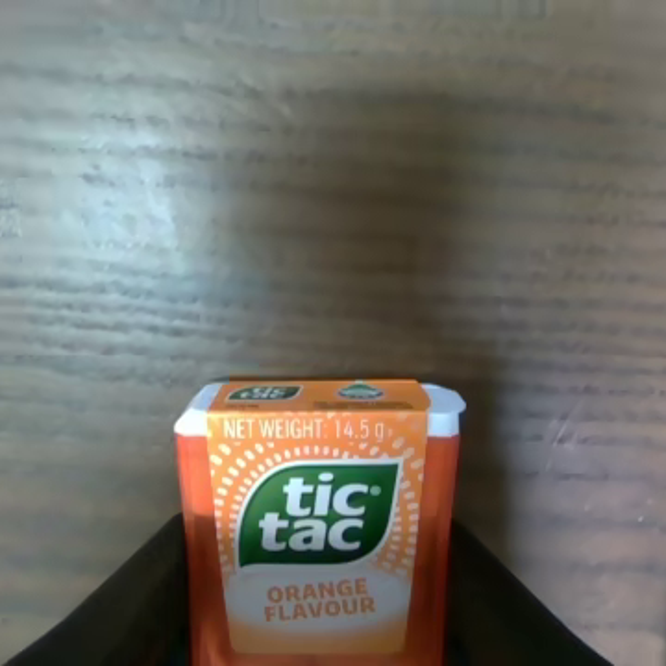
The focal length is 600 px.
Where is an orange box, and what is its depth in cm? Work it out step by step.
Position in the image: (315, 459)
Edges: (185, 522), (450, 522)
Size in pixels = 450 − 185 = 265 px
Actual size ≈ 3.3 cm
Depth = focal length × actual size ÷ size in pixels = 600 × 3.3 ÷ 265 = 7.5 cm
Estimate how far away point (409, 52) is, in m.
0.088
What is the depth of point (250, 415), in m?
0.072
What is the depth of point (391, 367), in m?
0.097
